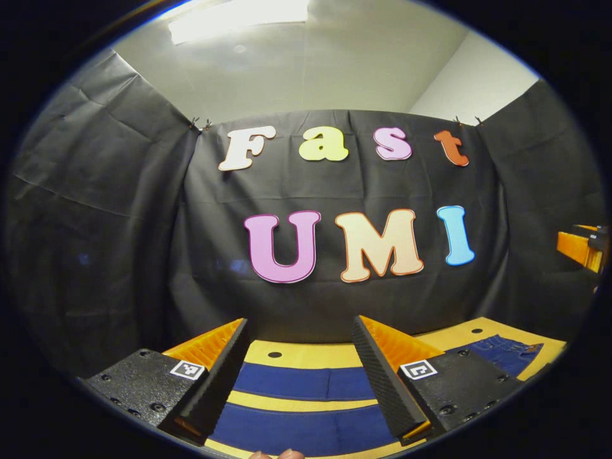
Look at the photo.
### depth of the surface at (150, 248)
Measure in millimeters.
roughly 652 millimeters

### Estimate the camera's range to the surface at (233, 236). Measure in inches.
roughly 32.0 inches

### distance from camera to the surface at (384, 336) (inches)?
roughly 4.1 inches

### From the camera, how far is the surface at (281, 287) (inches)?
roughly 29.4 inches

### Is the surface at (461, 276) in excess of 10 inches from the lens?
yes

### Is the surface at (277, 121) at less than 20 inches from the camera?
no

